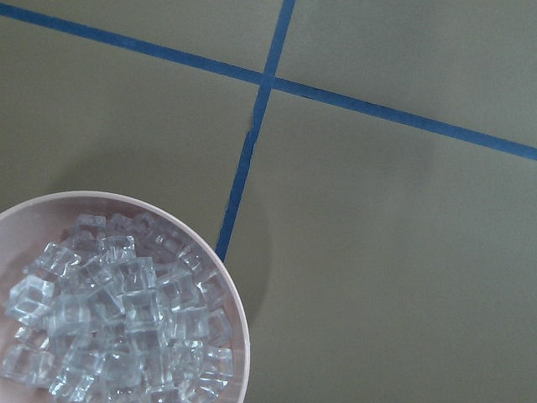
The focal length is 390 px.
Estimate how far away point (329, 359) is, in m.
0.336
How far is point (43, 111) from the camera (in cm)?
33.0
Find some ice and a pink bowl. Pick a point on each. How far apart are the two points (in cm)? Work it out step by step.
Ice: at (30, 297), depth ≈ 26.2 cm
Pink bowl: at (36, 222), depth ≈ 26.4 cm
Offset across the image ≈ 5.0 cm
Depth offset = 26.4 − 26.2 = 0.2 cm
Distance = √(offset across the image² + depth offset²) = √(5.0² + 0.2²) = 5.0 cm
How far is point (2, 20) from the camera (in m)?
0.327
